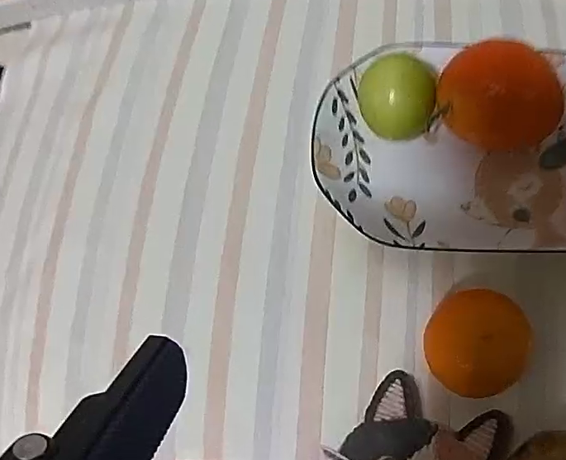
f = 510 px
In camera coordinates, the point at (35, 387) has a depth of 13.7 inches.
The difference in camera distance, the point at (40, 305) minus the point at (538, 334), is 3.4 inches.
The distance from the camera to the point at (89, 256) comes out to 14.6 inches.
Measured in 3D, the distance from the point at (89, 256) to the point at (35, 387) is 4.5 inches.
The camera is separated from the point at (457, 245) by 11.4 inches.
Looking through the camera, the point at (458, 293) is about 10.7 inches away.
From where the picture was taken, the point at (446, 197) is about 12.4 inches away.
